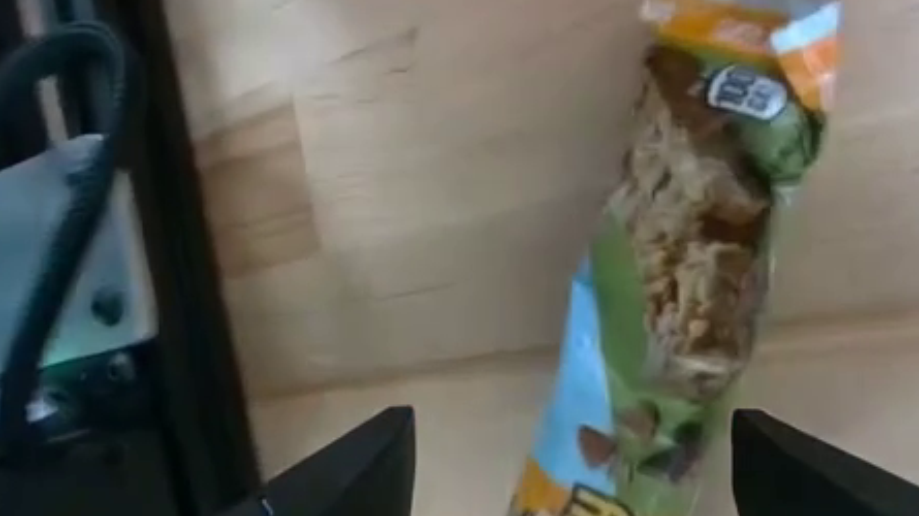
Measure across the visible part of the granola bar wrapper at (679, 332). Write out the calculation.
Real size: about 3.2 cm
Endpoints: (571, 302), (751, 352)
Apparent size = sqrt((751 - 571)^2 + (352 - 302)^2) = 187 px
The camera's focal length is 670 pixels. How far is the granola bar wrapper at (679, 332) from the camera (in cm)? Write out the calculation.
Distance from the camera = focal length * real size / apparent size = 670 * 3.2 / 187 = 11.5 cm
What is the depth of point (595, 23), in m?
0.13
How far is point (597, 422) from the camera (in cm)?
12.3
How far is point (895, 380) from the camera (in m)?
0.12
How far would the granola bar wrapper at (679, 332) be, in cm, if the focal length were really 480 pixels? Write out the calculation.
Distance from the camera = focal length * real size / apparent size = 480 * 3.2 / 187 = 8.2 cm
